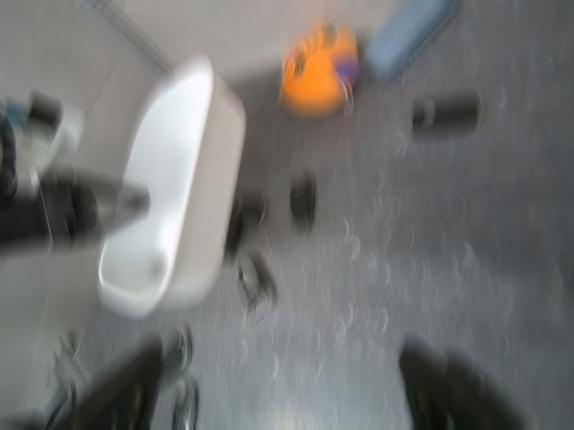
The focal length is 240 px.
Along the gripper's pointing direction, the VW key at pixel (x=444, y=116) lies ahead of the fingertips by 244 millimeters.
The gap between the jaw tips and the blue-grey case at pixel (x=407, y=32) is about 409 millimeters.
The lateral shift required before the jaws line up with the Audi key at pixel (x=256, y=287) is 40 millimeters to the left.
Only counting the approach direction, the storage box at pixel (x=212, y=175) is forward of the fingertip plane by 167 millimeters.
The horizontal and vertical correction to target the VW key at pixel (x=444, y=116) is 187 millimeters to the right and 55 millimeters up.
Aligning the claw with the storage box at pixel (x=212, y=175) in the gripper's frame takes 72 millimeters to the left and 11 millimeters up.
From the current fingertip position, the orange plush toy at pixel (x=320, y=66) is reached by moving 46 millimeters to the right, 106 millimeters up and 316 millimeters forward.
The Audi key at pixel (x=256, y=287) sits 340 millimeters from the camera.
